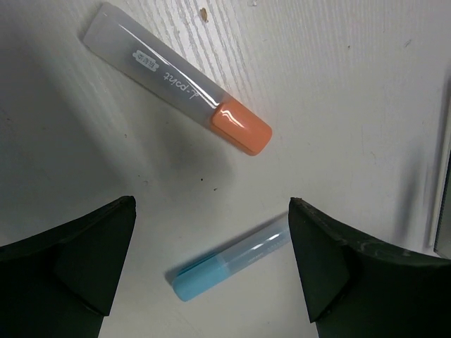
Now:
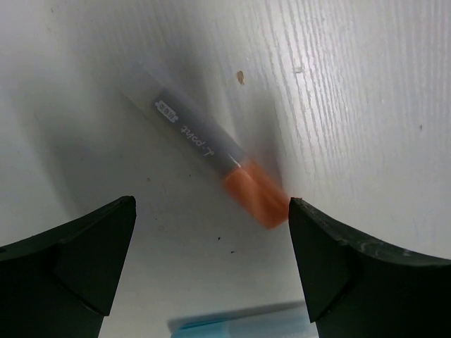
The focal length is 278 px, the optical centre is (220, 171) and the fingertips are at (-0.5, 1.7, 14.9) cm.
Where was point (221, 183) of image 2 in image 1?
[206, 122]
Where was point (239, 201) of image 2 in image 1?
[224, 138]
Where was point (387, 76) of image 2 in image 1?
[323, 5]
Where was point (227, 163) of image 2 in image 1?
[211, 102]
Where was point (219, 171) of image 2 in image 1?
[204, 111]
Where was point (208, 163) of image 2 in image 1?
[193, 105]
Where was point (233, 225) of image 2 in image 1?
[214, 164]
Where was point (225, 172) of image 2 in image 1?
[210, 112]
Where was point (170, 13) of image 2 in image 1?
out of view
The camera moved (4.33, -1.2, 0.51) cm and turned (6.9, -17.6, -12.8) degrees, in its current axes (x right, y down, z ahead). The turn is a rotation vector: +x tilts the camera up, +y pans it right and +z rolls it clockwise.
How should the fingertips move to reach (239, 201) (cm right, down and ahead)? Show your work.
In image 1: (224, 138)
Lens distortion: small
With the camera's turn undone = (224, 138) rotated by (-6.9, 17.6, 12.8) degrees = (316, 182)
Disparity in x = 316 − 239 = 77 px
Pixels from centre = 316 − 220 = 96 px
Depth = (focal length × move right − pixels from centre × move ahead) ÷ disparity = (278 × 4.33 − 96 × 0.51) ÷ 77 = (1203.74 − 48.96) ÷ 77 = 1154.78 ÷ 77 = 15.0 cm
Right of the camera = (x − centre x) × depth ÷ focal length = (239 − 220) × 15.0 ÷ 278 = 1.0 cm
Down from the camera = (y − centre y) × depth ÷ focal length = (201 − 171) × 15.0 ÷ 278 = 1.6 cm
Offset = (right, down, depth) − fingertips = (1.0, 1.6, 15.0) − (-0.5, 1.7, 14.9) = (1.5, -0.1, 0.1) cm
Between the fingers? yes
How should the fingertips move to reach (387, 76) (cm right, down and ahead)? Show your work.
In image 1: (323, 5)
Lens distortion: small
With the camera's turn undone = (323, 5) rotated by (-6.9, 17.6, 12.8) degrees = (463, 59)
Disparity in x = 463 − 387 = 76 px
Pixels from centre = 463 − 220 = 243 px
Depth = (focal length × move right − pixels from centre × move ahead) ÷ disparity = (278 × 4.33 − 243 × 0.51) ÷ 76 = (1203.74 − 123.93) ÷ 76 = 1079.81 ÷ 76 = 14.2 cm
Right of the camera ≈ 8.7 cm
Down from the camera ≈ -4.9 cm
Offset = (right, down, depth) − fingertips = (8.7, -4.9, 14.2) − (-0.5, 1.7, 14.9) = (9.2, -6.6, -0.7) cm
Between the fingers? no
